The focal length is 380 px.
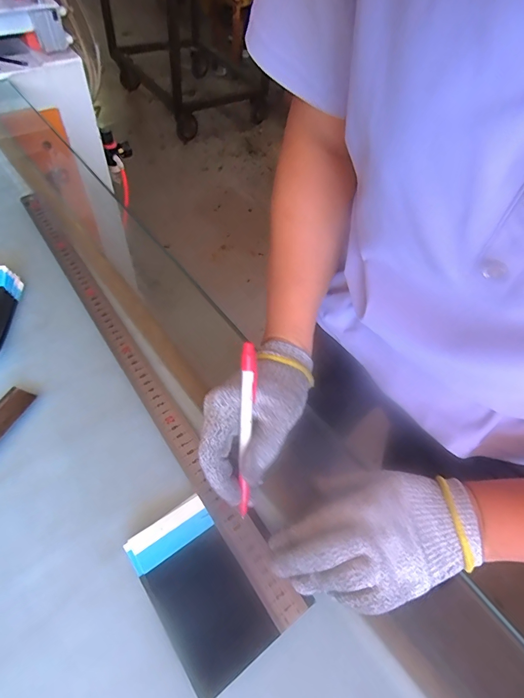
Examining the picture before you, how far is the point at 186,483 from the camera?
0.352 metres

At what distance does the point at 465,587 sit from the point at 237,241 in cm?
165.5

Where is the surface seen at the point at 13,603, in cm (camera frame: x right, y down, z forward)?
(-19.0, 19.4, 29.3)

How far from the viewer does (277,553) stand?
0.306 meters

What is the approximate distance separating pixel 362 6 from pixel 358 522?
32.5 cm

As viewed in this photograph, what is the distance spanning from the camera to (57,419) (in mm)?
382

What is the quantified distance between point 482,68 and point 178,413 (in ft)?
1.111

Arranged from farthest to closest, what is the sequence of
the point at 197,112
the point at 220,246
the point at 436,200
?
the point at 197,112, the point at 220,246, the point at 436,200

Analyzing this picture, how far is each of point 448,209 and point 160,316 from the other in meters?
1.432

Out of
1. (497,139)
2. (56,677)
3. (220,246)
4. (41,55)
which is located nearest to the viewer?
(497,139)

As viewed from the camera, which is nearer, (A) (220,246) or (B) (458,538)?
(B) (458,538)

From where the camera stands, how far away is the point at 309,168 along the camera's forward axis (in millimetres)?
338

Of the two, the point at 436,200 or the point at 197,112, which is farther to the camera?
the point at 197,112

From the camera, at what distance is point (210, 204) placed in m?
2.002

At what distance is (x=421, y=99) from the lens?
0.591 feet

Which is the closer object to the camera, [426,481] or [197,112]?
[426,481]

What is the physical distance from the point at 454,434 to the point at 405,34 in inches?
11.45

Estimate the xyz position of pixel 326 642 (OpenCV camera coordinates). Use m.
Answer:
(0.049, 0.225, 0.294)

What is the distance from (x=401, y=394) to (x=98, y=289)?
372mm

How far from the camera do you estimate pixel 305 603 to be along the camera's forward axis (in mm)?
301

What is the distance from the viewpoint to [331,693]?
28.1 centimetres

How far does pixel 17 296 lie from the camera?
455 millimetres

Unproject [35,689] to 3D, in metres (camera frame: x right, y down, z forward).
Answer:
(-0.157, 0.237, 0.266)
